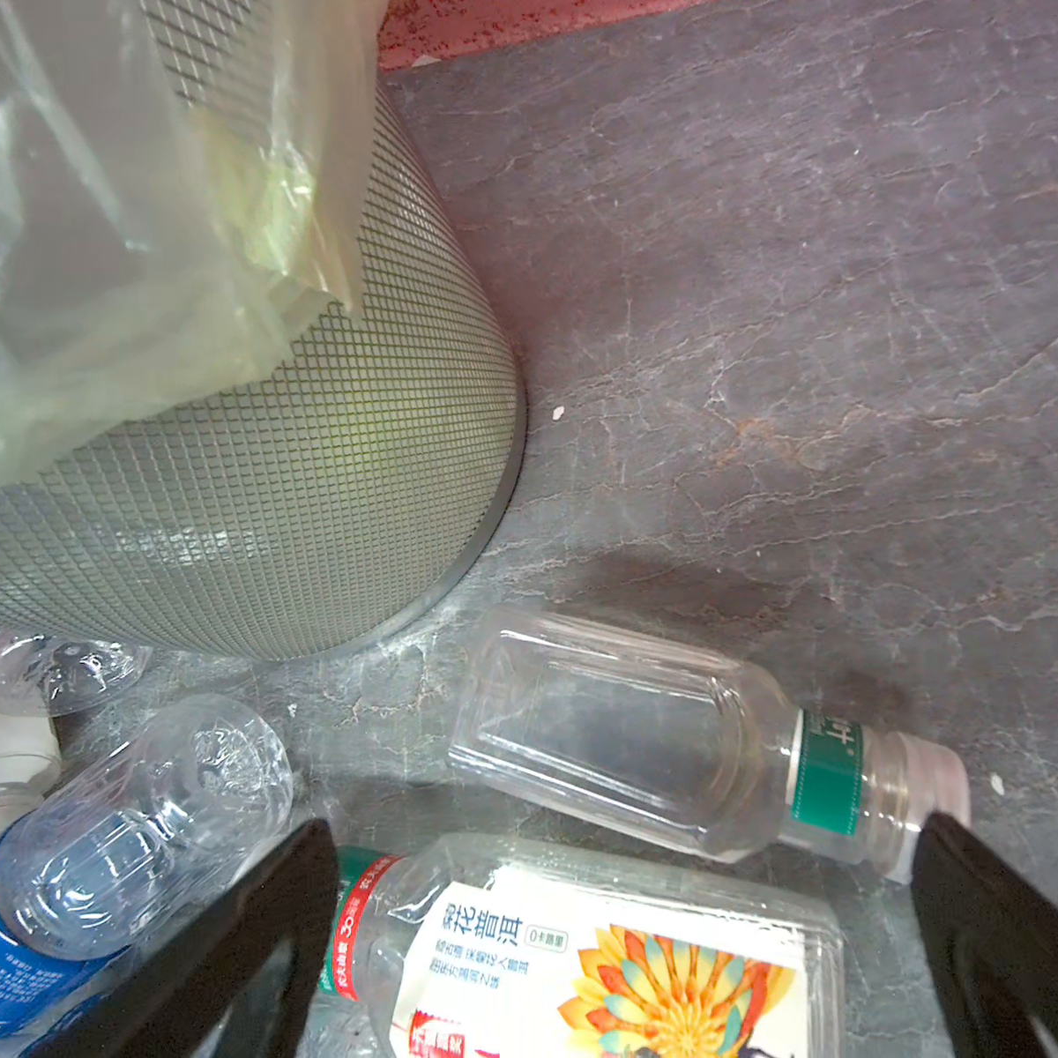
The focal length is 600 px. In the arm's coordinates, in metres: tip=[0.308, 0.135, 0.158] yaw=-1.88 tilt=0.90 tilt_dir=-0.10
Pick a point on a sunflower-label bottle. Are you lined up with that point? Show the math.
Sunflower-label bottle: pixel (606, 962)
Going straight down, the gripper lands at: (689, 821)
Error right in the image ≈ -0.023 m
Error up in the image ≈ -0.032 m
Image right, in the arm's axes = (cos(yaw), sin(yaw)) = (cos(-1.88), sin(-1.88)) = (-0.304, -0.953)
Image up, in the arm's axes = (-sin(yaw), cos(yaw)) = (0.953, -0.304)
Move = error right × image right + error up × image up = -0.023 × (-0.304, -0.953) + (-0.032) × (0.953, -0.304) = (-0.024, 0.032) m
Goal = tip + move = (0.308, 0.135) + (-0.024, 0.032) = (0.284, 0.167) m
Length of the move = √((-0.024)² + 0.032²) = 0.040 m
Lined up (within 0.02 m)? 0.040 ≥ 0.02, so no
